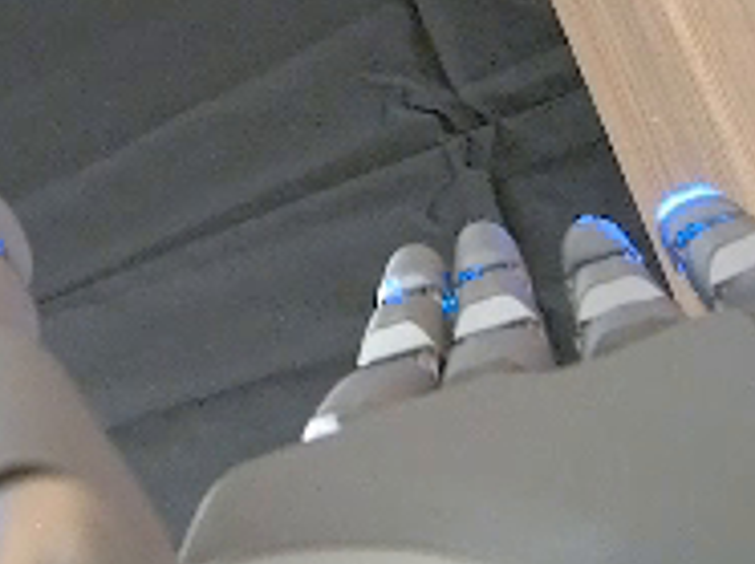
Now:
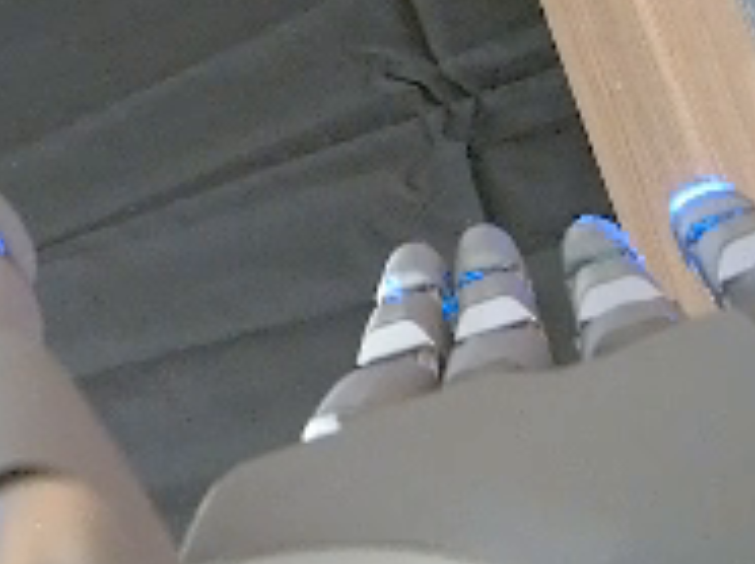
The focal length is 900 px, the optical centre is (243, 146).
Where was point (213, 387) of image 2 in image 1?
[240, 432]
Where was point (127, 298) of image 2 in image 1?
[148, 344]
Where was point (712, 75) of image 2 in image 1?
out of view
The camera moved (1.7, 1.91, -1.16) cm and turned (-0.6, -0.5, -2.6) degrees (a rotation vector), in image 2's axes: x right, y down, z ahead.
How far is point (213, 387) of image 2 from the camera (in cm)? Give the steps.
Match in image 1: (240, 432)
Lens distortion: small, but non-square pixels can throw off triangulation
Depth by eye ≈ 64.9 cm
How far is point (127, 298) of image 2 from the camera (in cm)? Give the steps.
Match in image 1: (148, 344)
Lens distortion: small, but non-square pixels can throw off triangulation
Depth by eye ≈ 68.4 cm
